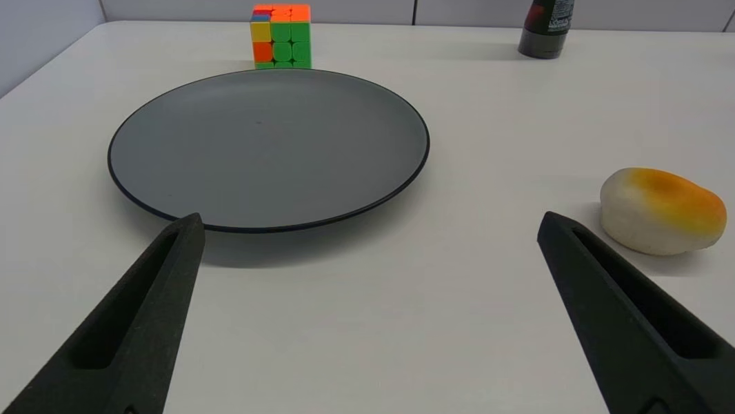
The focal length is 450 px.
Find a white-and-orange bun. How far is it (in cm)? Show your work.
Location: (662, 209)
Opposite edges: (649, 254), (673, 174)
Span in pixels = sqrt((673 - 649)^2 + (254 - 174)^2) = 84 px
Actual span: about 4.9 cm
Distance = focal length * actual span / span in pixels = 450 * 4.9 / 84 = 26.2 cm
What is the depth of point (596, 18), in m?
0.571
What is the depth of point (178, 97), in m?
0.365
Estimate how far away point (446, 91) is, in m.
0.429
